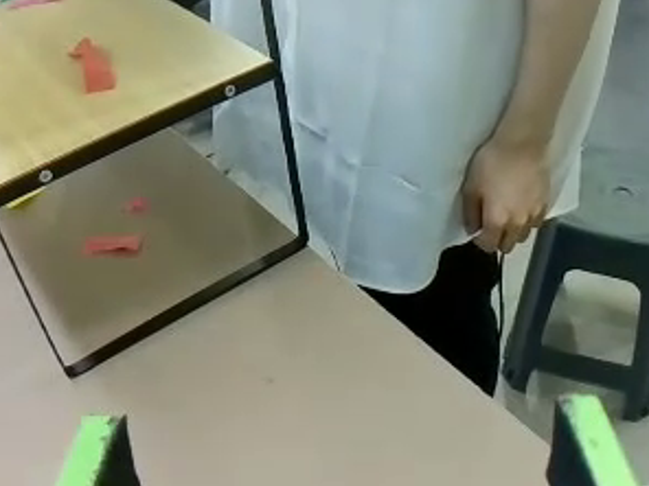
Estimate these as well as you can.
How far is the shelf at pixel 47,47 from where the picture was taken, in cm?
56.2 cm
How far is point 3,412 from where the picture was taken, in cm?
50.6 cm
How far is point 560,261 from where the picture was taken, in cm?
134.1 cm
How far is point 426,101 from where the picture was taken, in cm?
69.4 cm
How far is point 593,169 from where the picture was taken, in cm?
139.8 cm
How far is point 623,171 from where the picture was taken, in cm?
138.8 cm
